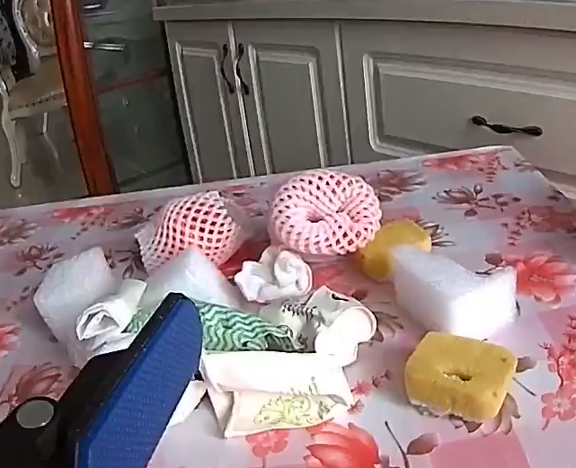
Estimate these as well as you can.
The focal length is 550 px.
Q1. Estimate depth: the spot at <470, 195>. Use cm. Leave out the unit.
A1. 62.8

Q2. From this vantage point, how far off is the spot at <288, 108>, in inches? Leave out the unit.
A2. 50.2

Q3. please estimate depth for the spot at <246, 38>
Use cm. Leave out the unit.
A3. 129.0

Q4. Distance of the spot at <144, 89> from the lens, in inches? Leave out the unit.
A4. 72.7

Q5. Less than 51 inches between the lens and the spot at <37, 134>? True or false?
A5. false

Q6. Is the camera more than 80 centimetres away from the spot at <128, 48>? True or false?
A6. true

